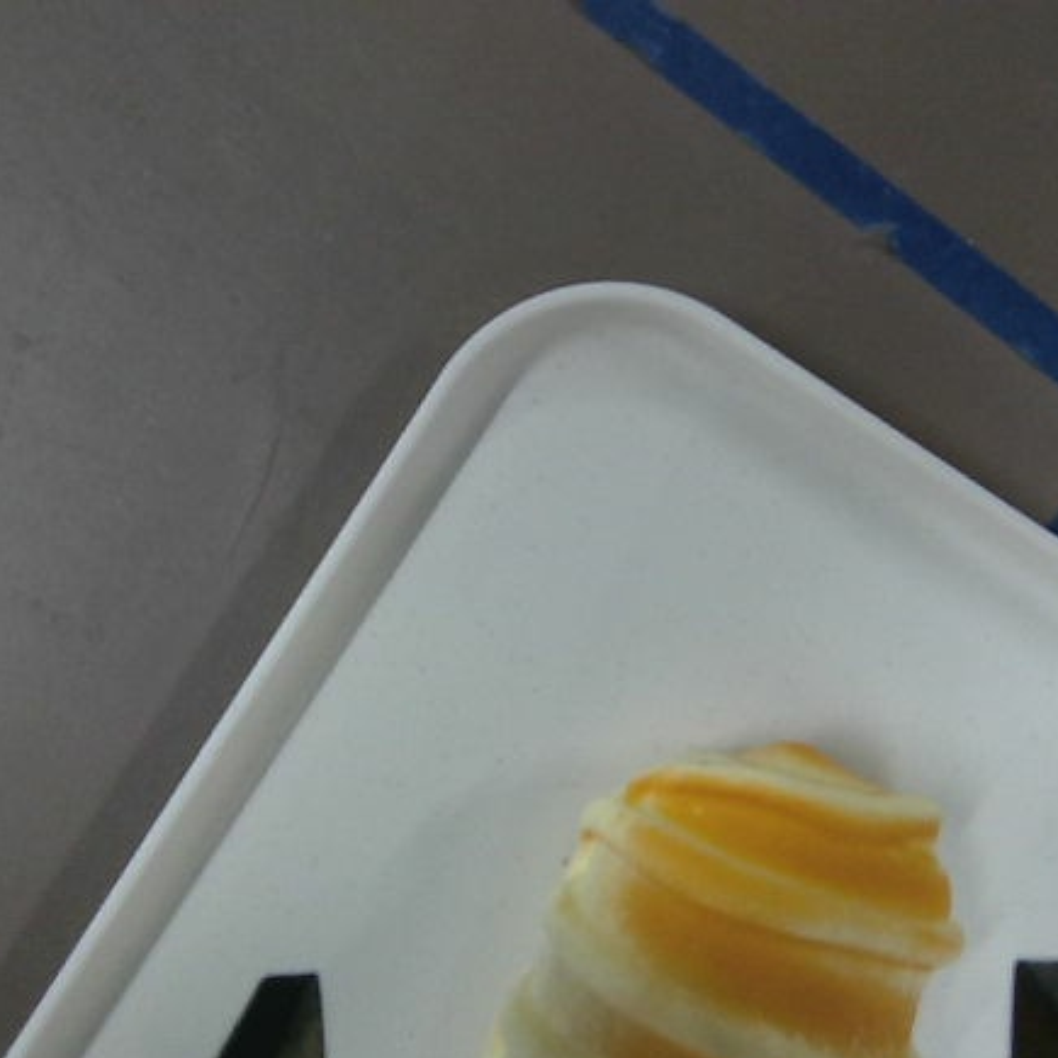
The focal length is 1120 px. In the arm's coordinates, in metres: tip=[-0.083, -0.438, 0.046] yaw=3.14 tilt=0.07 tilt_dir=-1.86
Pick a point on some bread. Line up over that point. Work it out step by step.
Bread: at (713, 1008)
Where the gripper would land: (656, 973)
Offset right in the image ≈ 0.009 m
Offset up in the image ≈ -0.005 m
Image right, in the arm's axes = (cos(yaw), sin(yaw)) = (cos(3.14), sin(3.14)) = (-1.000, 0.002)
Image up, in the arm's axes = (-sin(yaw), cos(yaw)) = (-0.002, -1.000)
Move = offset right × image right + offset up × image up = 0.009 × (-1.000, 0.002) + (-0.005) × (-0.002, -1.000) = (-0.009, 0.005) m
New position = tip + move = (-0.083, -0.438) + (-0.009, 0.005) = (-0.092, -0.433) m
Length of the move = √((-0.009)² + 0.005²) = 0.010 m
Lined up before moving (within 0.02 m)? 0.010 < 0.02, so yes
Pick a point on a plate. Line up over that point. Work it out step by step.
Plate: at (633, 546)
Where the gripper would land: (656, 973)
Offset right in the image ≈ 0.001 m
Offset up in the image ≈ 0.065 m
Image right, in the arm's axes = (cos(yaw), sin(yaw)) = (cos(3.14), sin(3.14)) = (-1.000, 0.002)
Image up, in the arm's axes = (-sin(yaw), cos(yaw)) = (-0.002, -1.000)
Move = offset right × image right + offset up × image up = 0.001 × (-1.000, 0.002) + 0.065 × (-0.002, -1.000) = (-0.001, -0.065) m
New position = tip + move = (-0.083, -0.438) + (-0.001, -0.065) = (-0.084, -0.503) m
Length of the move = √((-0.001)² + (-0.065)²) = 0.065 m
Lined up before moving (within 0.02 m)? 0.065 ≥ 0.02, so no
